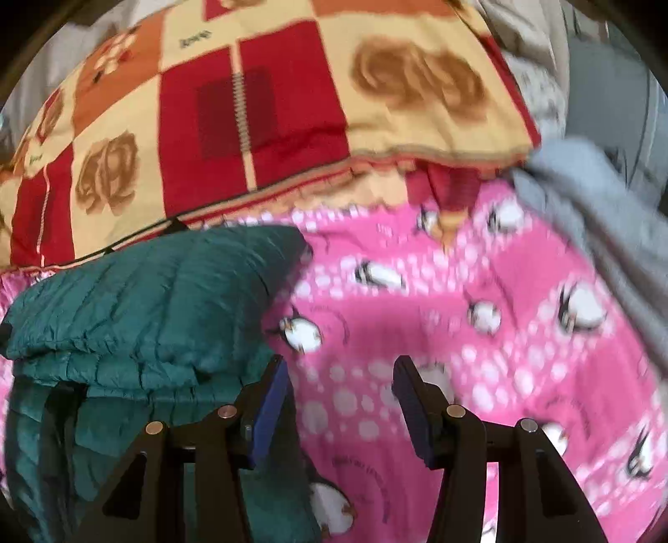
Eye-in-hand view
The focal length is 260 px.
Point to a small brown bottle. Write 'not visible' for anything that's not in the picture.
not visible
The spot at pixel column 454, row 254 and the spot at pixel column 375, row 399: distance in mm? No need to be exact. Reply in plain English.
Roughly 200 mm.
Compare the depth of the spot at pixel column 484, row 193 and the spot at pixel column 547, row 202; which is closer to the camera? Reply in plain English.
It's the spot at pixel column 547, row 202.
